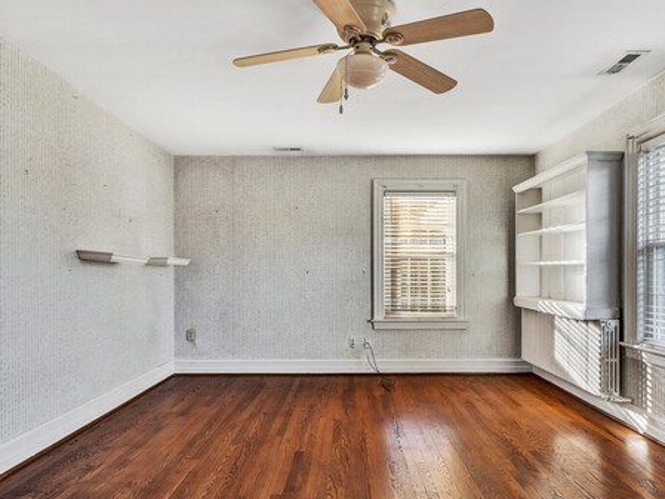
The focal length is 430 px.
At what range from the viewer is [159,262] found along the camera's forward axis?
163 inches

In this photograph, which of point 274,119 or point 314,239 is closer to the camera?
point 274,119

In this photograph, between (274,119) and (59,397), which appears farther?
(274,119)

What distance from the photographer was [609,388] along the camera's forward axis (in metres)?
3.03

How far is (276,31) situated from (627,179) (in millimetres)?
2616

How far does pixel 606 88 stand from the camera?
3.01m

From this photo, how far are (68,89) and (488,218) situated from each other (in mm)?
3941

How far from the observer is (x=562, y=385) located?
155 inches

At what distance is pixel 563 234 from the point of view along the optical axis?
12.9 ft

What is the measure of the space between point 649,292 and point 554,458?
4.46 feet

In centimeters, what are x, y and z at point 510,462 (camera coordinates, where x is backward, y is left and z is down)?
(-240, -104, 125)

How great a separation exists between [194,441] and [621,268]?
131 inches

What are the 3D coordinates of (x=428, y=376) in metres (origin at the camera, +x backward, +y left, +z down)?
(-4.52, -1.05, 1.38)

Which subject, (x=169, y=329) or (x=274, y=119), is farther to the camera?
(x=169, y=329)

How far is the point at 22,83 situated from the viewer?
2756mm

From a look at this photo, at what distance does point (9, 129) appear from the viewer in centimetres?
265

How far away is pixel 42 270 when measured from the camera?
285cm

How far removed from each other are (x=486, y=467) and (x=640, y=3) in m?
2.52

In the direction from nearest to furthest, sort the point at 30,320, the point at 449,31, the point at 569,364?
the point at 449,31 < the point at 30,320 < the point at 569,364

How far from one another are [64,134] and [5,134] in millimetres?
542

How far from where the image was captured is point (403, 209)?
480cm

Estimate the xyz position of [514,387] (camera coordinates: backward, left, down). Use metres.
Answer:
(-4.04, -1.78, 1.35)

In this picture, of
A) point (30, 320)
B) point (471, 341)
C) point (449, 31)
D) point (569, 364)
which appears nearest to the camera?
point (449, 31)
